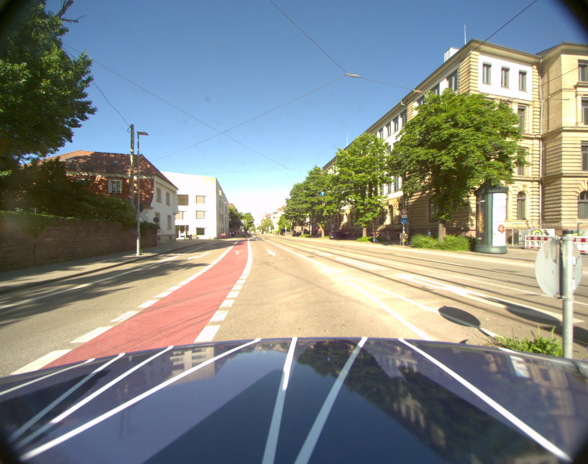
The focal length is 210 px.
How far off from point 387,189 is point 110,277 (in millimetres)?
33947

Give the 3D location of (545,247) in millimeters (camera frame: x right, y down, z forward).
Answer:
(17327, 903, 14272)

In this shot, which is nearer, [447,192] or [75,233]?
[75,233]

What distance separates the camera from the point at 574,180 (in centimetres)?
2033

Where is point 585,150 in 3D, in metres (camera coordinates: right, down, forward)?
(29.37, -8.44, 20.88)

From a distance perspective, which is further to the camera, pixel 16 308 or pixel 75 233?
pixel 75 233

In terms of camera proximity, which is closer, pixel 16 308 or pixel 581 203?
pixel 16 308

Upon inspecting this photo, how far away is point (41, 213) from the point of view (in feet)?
39.8

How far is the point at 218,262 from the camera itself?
1191 cm

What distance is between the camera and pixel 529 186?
21.8 metres

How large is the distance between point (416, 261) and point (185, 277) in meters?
11.3

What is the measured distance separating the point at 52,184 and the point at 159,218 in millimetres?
11952

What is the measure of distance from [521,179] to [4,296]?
3613 cm

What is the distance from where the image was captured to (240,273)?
8.64 meters

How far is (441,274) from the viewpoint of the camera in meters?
7.74

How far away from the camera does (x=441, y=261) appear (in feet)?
36.6

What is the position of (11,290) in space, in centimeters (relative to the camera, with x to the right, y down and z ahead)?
(-900, 178, 654)

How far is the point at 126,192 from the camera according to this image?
2219 cm

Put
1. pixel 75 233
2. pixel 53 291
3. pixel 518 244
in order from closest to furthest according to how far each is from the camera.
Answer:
pixel 53 291 < pixel 75 233 < pixel 518 244

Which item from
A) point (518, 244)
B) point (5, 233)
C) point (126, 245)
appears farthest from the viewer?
point (518, 244)

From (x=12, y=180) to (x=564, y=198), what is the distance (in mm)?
42396

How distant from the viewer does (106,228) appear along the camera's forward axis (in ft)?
47.4

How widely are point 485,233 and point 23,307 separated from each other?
2154 centimetres
